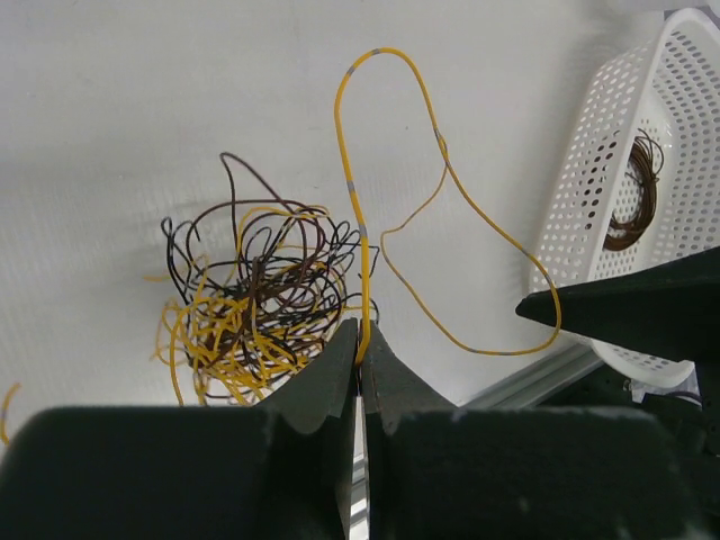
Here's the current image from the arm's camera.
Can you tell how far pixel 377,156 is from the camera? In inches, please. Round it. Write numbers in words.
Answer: Fourteen inches
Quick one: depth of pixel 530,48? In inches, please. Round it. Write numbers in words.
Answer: Seventeen inches
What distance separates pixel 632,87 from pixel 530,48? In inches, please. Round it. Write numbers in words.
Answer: Four inches
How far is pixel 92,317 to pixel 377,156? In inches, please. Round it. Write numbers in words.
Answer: Nine inches
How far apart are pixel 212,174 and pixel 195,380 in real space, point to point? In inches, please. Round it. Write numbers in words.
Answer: Six inches
